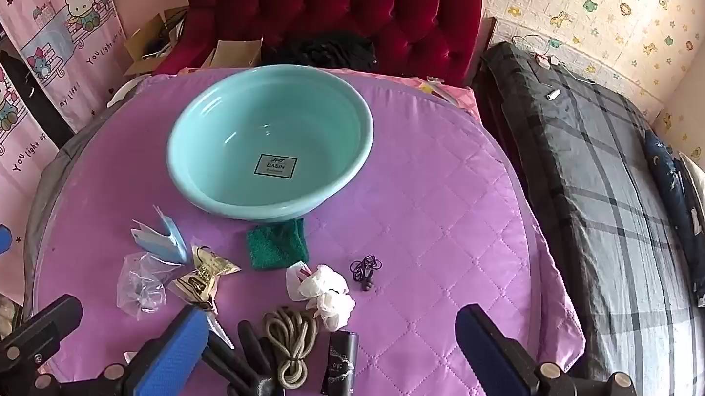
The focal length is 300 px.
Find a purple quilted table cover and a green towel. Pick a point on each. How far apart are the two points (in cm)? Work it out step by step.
Purple quilted table cover: pixel (436, 202), depth: about 41.4 cm
Green towel: pixel (279, 246), depth: about 37.9 cm
Difference in the image plane: about 22.5 cm
Depth difference = 41.4 - 37.9 = 3.5 cm
Straight-line distance = sqrt(difference in the image plane^2 + depth difference^2) = sqrt(22.5^2 + 3.5^2) = 22.8 cm
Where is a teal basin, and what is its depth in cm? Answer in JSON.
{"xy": [270, 140], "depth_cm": 46.5}
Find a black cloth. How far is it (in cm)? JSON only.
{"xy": [335, 50], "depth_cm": 94.7}
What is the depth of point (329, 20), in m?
1.00
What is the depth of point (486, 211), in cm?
40.5
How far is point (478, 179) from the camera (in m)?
0.43
